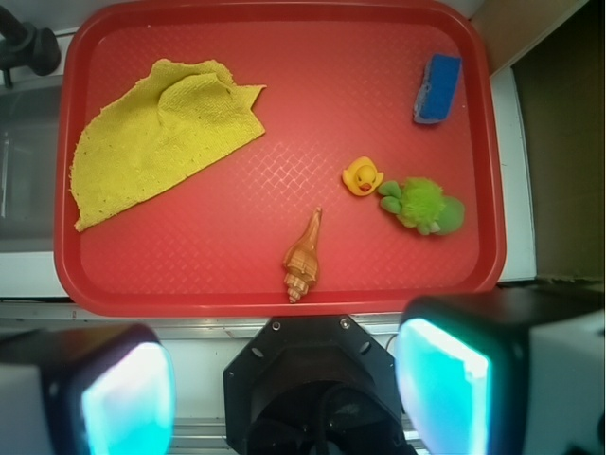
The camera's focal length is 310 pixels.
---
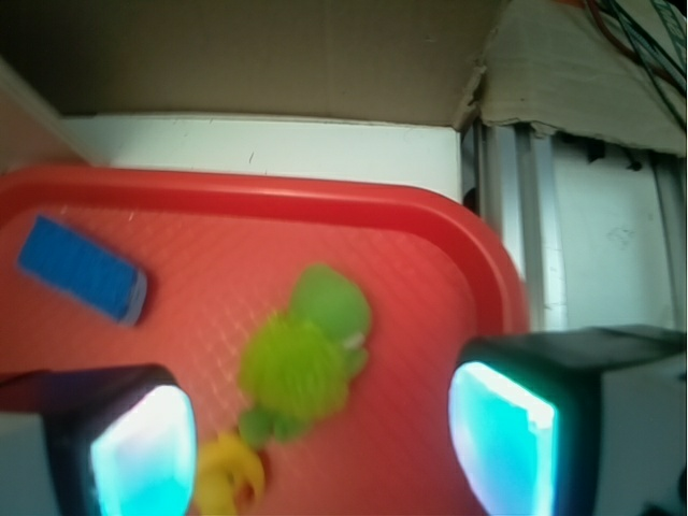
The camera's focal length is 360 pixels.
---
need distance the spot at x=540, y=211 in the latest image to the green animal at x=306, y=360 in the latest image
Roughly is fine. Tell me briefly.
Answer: approx 0.13 metres
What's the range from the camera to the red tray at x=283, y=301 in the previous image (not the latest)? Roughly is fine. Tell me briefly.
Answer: 0.26 metres from the camera.
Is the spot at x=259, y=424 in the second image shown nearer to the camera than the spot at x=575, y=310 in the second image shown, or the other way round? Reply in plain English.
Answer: Going with the spot at x=259, y=424 in the second image shown.
